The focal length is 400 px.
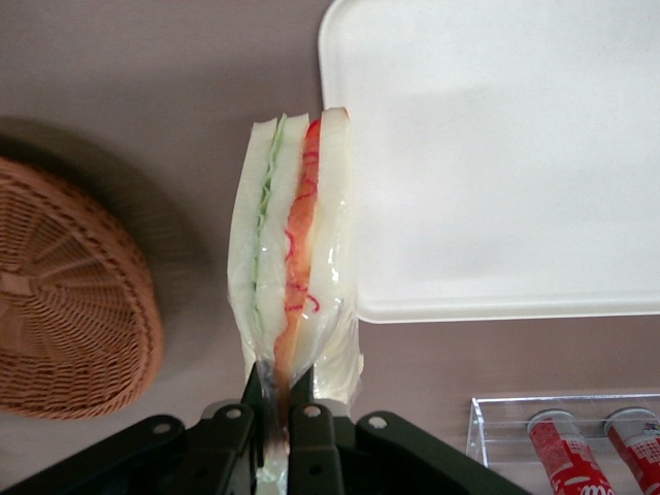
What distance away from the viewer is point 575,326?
382 millimetres

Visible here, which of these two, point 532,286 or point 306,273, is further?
point 532,286

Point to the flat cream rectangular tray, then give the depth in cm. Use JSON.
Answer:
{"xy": [494, 154], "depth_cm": 29.8}

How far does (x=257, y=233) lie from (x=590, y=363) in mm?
407

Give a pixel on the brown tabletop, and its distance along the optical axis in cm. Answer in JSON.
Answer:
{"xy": [154, 93], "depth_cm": 29.2}

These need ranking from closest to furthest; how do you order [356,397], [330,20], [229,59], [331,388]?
[331,388], [330,20], [229,59], [356,397]

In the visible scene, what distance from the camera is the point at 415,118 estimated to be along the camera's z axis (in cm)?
28.8

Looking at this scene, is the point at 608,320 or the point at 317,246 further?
the point at 608,320

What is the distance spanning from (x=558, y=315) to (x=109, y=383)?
44.3cm

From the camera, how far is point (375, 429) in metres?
0.107

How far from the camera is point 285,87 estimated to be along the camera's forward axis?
0.285 metres

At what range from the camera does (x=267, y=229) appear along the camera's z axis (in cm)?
14.8

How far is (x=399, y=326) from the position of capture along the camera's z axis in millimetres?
395

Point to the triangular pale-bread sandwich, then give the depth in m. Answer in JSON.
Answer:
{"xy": [295, 273], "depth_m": 0.141}

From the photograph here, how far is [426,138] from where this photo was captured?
0.295 m

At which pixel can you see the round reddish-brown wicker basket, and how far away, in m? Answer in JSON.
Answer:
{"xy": [66, 298], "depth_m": 0.373}

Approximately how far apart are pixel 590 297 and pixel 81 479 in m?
0.398

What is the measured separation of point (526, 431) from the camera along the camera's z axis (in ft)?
1.517

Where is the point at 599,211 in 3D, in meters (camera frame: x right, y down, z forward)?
(0.214, -0.033, 0.318)

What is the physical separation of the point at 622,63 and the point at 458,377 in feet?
1.026

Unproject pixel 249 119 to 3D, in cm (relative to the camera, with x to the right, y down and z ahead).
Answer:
(-6.3, -10.0, 29.8)
